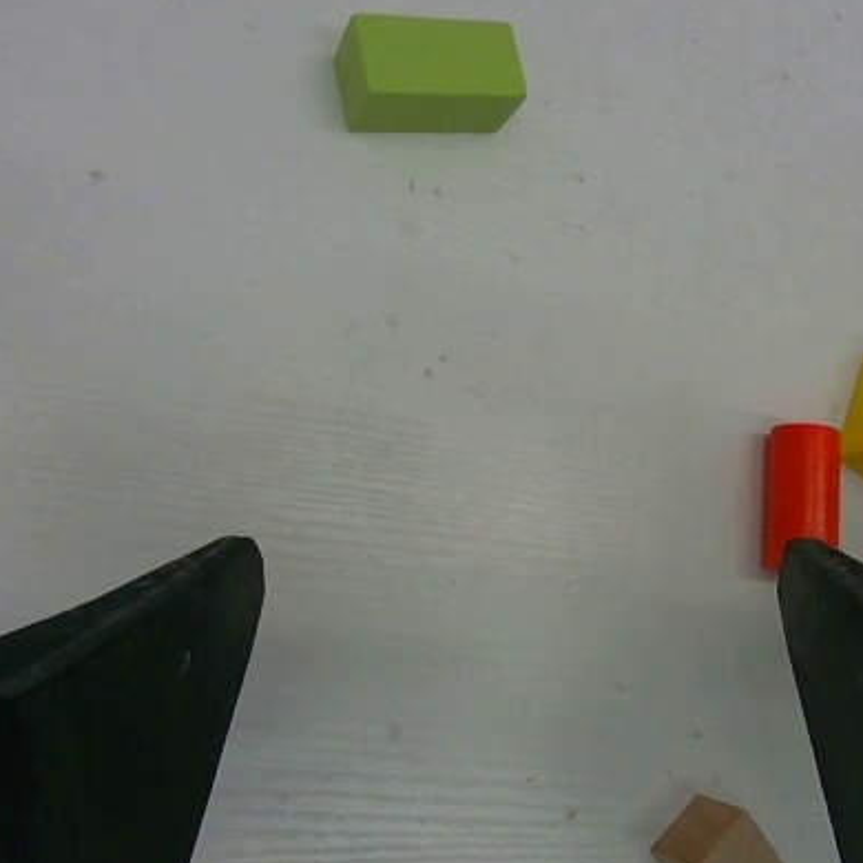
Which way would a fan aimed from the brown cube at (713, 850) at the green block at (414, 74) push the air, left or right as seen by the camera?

Left.

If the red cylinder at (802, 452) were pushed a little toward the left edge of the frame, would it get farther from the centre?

No.

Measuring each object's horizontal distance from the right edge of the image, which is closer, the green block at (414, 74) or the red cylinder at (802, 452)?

The red cylinder.

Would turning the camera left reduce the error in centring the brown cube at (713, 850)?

No.

